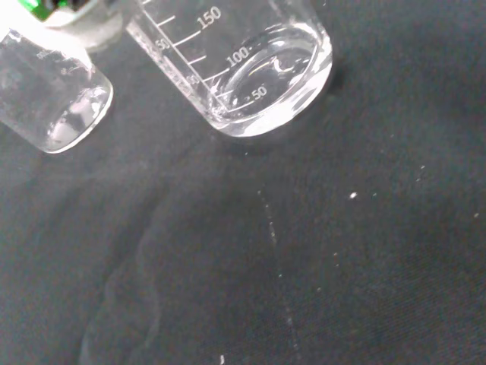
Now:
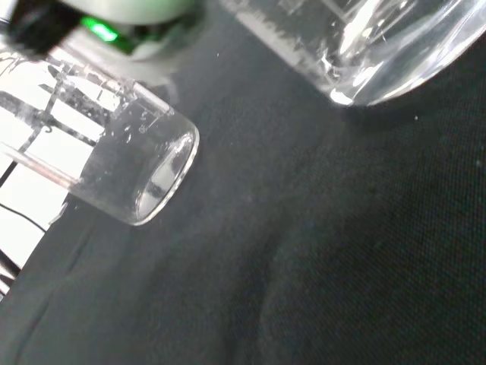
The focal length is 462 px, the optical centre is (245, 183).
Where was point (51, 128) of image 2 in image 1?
out of view
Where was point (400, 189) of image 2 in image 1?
[227, 194]
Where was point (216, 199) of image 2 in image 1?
[120, 156]
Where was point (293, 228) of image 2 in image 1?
[168, 197]
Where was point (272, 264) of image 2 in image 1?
[152, 215]
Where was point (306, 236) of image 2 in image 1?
[174, 204]
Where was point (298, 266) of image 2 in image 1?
[166, 221]
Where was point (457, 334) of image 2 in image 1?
[226, 270]
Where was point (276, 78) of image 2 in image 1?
hidden
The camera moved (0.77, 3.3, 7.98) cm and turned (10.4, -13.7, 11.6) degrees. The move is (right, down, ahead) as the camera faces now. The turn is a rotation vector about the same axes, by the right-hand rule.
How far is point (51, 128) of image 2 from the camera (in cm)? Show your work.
Same point in image 1: out of view, so can't triangulate
Depth by eye ≈ 20.5 cm
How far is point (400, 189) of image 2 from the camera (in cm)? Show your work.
Same point in image 1: (227, 194)
Lens distortion: small
Corrected for the turn = (227, 194) rotated by (-10.4, 13.7, -11.6) degrees = (351, 272)
Disparity in y = 272 - 189 = 83 px
Pixels from centre = 272 - 183 = 89 px
Depth = (focal length × move down - pixels from centre × move ahead) / disparity = (462 × 3.3 - 89 × 7.98) / 83 = (1524.6 - 710.22) / 83 = 814.38 / 83 = 9.8 cm
